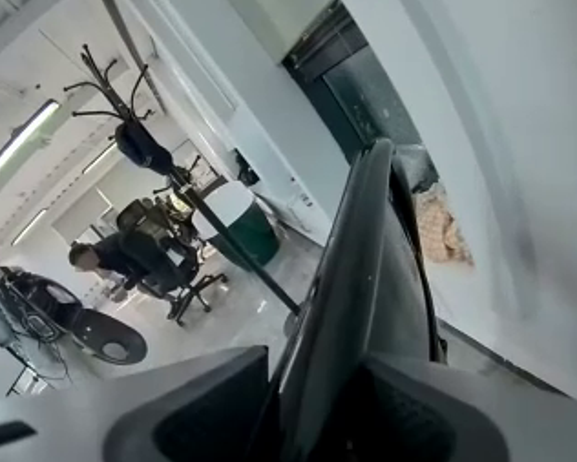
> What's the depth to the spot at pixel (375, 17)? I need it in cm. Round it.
The camera is 31 cm from the spot at pixel (375, 17).
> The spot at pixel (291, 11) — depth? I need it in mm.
Approximately 700 mm.
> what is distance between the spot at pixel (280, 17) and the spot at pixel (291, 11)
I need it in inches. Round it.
Best guess: 3 in.
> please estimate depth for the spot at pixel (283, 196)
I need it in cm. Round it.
That's 210 cm.
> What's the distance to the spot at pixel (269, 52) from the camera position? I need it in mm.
It's about 988 mm away.
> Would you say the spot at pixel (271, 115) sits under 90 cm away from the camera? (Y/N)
N
